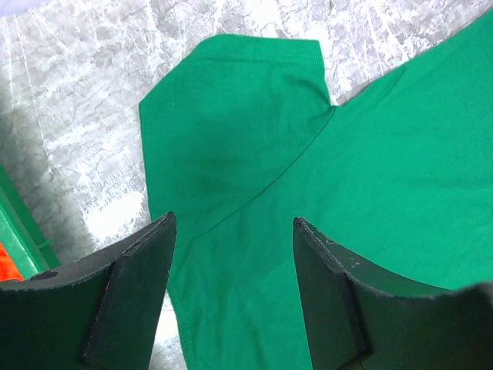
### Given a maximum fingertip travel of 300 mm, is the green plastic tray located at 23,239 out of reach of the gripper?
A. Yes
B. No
B. No

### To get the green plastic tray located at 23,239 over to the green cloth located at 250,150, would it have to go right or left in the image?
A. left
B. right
B. right

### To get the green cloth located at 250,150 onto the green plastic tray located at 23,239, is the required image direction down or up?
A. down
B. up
A. down

